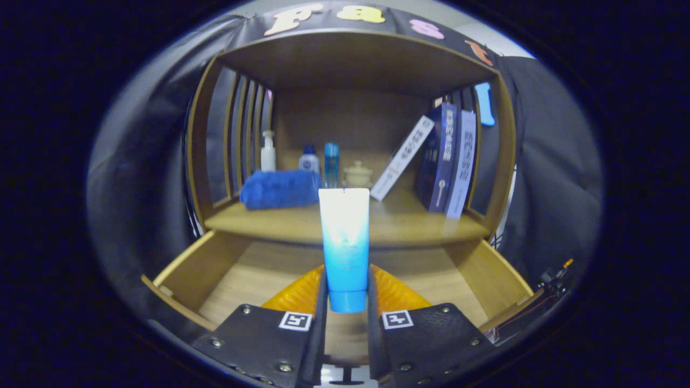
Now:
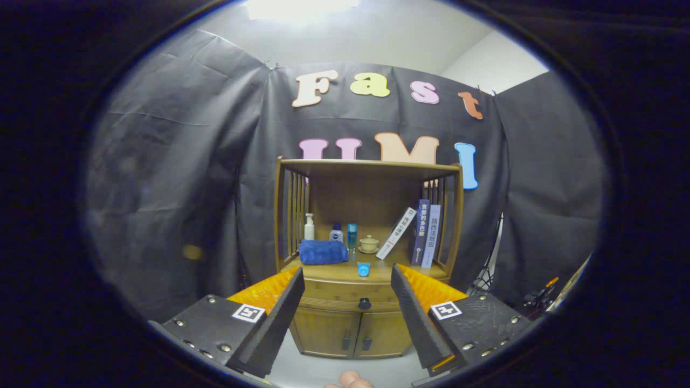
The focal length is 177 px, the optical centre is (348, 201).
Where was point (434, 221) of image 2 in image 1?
[468, 137]
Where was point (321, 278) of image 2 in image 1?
[269, 234]
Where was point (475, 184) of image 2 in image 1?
[492, 121]
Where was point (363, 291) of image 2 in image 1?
hidden
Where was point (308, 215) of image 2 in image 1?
[266, 135]
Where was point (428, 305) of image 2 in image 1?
on the gripper
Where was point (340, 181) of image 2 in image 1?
[316, 91]
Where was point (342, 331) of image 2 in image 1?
hidden
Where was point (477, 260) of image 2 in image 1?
hidden
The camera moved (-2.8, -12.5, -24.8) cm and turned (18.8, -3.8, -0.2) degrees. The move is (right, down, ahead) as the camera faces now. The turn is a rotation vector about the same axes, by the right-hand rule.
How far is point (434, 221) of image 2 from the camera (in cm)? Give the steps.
Match in image 1: (468, 137)
Lens distortion: too large to triangulate
Depth ≈ 52.3 cm
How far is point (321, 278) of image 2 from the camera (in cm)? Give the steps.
Match in image 1: (269, 234)
Lens distortion: too large to triangulate
Depth ≈ 46.1 cm
